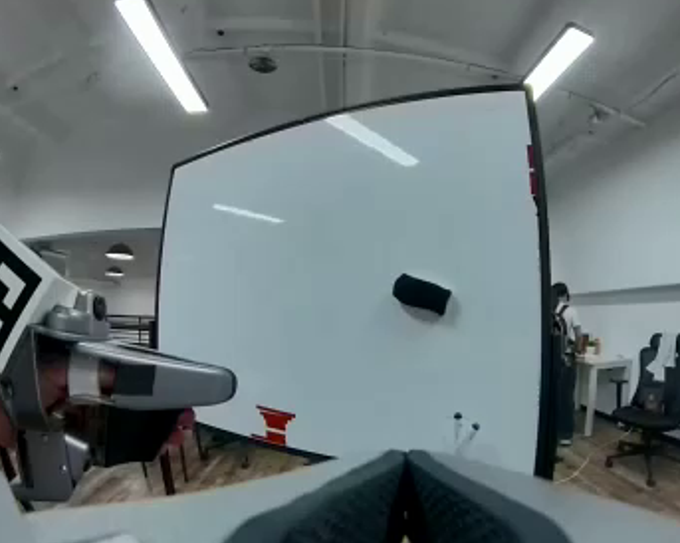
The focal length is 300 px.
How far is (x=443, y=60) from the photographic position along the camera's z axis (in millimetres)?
2240

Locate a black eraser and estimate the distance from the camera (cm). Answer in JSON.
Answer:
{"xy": [425, 296], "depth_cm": 57.8}

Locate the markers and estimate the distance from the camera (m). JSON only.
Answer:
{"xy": [472, 431], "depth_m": 0.520}

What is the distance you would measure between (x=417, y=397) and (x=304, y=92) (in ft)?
11.285

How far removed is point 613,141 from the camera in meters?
2.528

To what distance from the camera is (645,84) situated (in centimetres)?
164.7

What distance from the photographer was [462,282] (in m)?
0.582

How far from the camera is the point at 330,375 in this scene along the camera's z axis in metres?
0.696

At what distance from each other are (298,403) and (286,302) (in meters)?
0.260

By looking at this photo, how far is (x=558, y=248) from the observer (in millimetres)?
3466

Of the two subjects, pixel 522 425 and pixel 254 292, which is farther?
pixel 254 292

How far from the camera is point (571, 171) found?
3.298 meters

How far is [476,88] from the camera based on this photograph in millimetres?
633

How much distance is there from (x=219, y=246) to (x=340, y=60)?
102.99 inches

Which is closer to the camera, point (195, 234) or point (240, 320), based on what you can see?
point (240, 320)

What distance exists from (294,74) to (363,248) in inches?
118.21

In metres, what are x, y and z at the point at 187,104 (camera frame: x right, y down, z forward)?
(-1.441, -1.528, 2.566)

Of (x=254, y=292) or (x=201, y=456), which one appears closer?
(x=254, y=292)

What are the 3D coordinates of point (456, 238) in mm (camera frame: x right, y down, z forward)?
(245, -73, 602)
